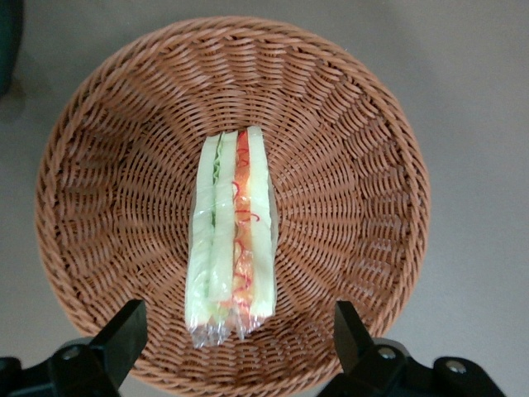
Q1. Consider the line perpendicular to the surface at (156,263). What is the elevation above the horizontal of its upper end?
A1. 88 deg.

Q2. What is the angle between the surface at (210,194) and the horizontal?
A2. 49 deg.

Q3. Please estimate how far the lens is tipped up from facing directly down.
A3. 7 deg.

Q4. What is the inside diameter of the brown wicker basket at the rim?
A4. 27.3 centimeters.

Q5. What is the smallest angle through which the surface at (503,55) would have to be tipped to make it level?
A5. 0 deg.

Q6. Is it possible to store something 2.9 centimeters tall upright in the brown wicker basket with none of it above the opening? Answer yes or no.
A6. Yes.

